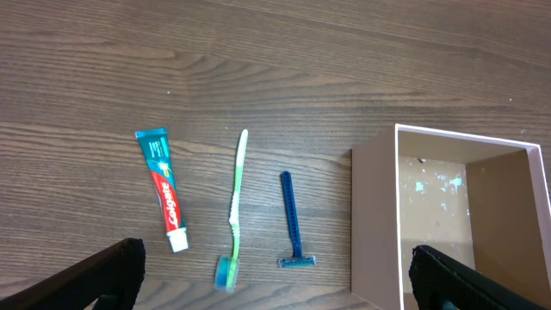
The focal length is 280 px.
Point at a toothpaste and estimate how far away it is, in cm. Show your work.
Location: (153, 137)
Edges: (150, 130), (187, 248)
Apparent span = √((187 − 150)² + (248 − 130)²) = 124 px
Actual span ≈ 14.3 cm
Distance from the camera = focal length × actual span / apparent span = 280 × 14.3 / 124 = 32.3 cm
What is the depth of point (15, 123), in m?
0.311
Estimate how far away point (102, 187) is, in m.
0.313
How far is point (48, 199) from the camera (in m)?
0.299
